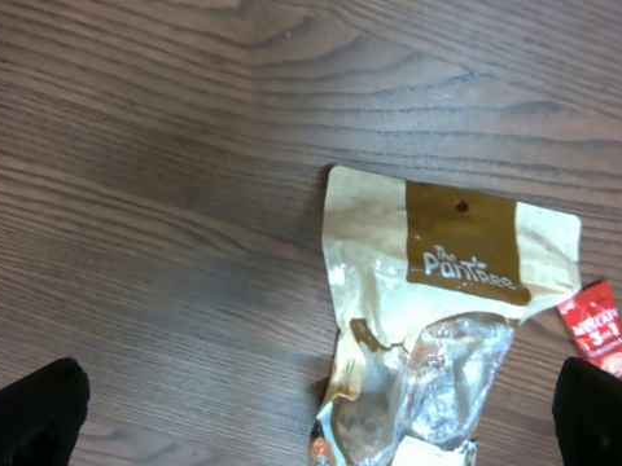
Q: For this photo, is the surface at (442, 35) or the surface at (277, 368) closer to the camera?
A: surface at (442, 35)
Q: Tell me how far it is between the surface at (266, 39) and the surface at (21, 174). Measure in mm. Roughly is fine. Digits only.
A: 160
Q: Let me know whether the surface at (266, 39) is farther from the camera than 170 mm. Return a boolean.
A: true
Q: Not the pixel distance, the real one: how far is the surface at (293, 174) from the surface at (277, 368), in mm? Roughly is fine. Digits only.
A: 125
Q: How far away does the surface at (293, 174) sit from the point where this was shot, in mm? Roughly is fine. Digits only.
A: 242
